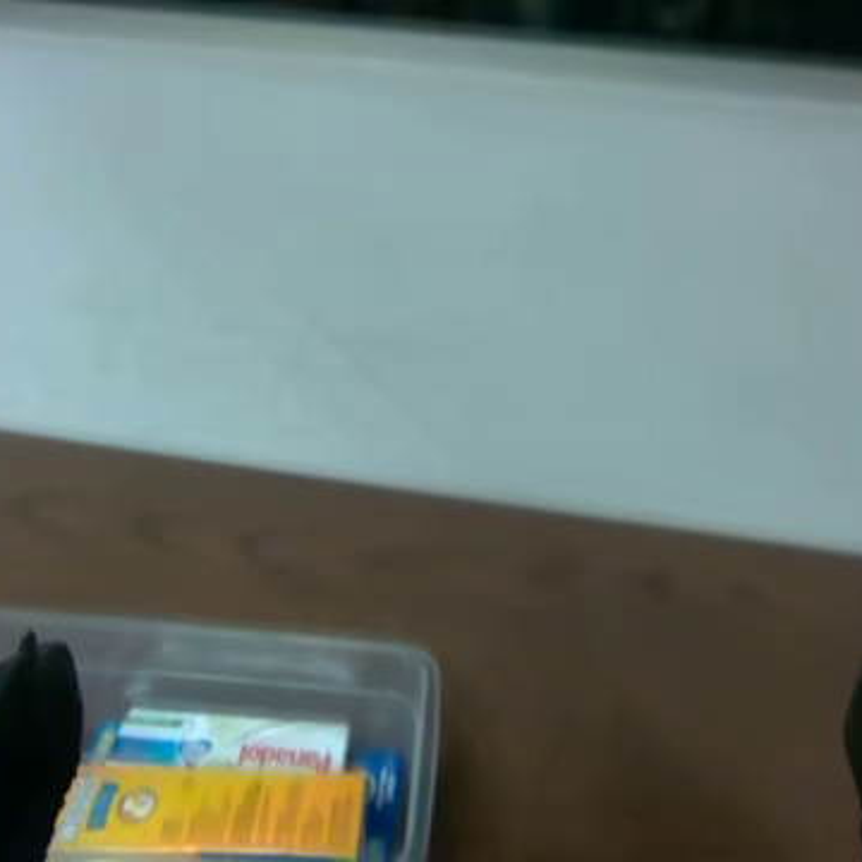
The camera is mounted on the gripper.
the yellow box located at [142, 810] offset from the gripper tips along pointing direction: 16.7 centimeters
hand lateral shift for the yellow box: 14.2 centimeters to the left
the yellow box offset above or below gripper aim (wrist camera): 22.4 centimeters down
